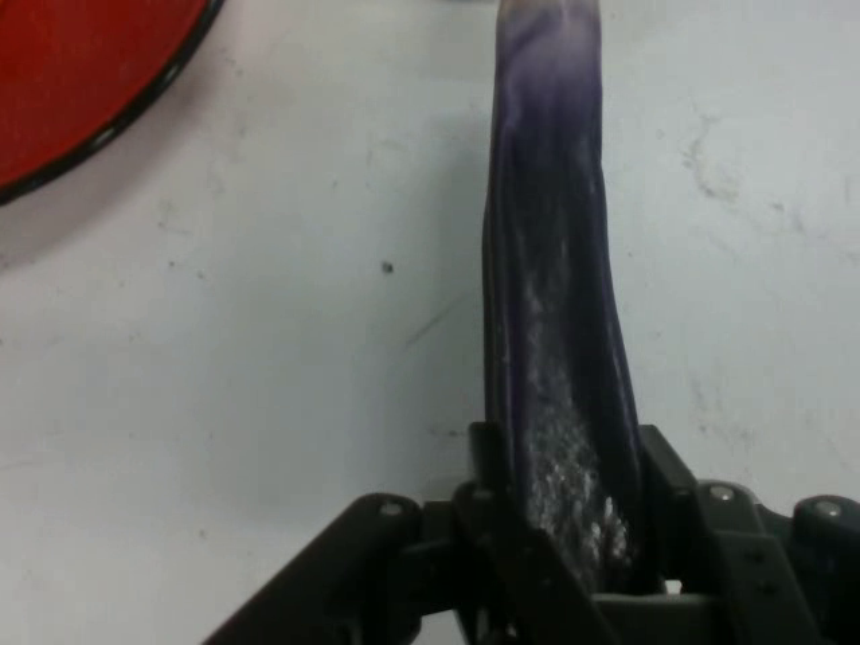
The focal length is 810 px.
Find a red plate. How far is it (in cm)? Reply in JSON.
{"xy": [81, 94], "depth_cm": 28.9}
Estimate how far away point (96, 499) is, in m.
0.272
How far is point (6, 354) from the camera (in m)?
0.282
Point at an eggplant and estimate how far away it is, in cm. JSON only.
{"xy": [551, 294], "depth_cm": 18.2}
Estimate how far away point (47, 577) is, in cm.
26.8
